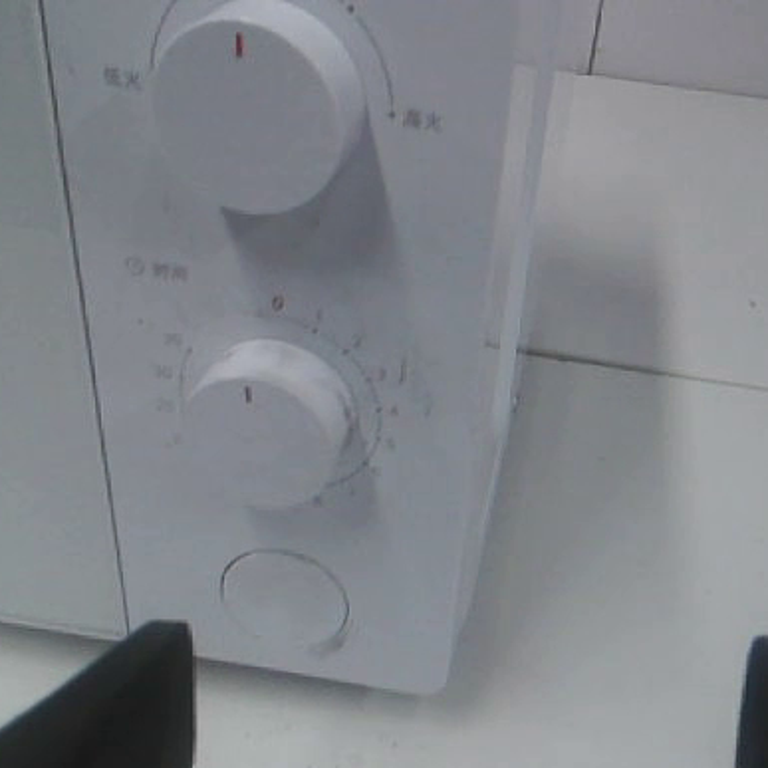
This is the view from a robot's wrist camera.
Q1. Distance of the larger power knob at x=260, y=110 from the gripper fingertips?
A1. That's about 117 mm.

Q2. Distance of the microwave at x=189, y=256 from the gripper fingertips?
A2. That's about 135 mm.

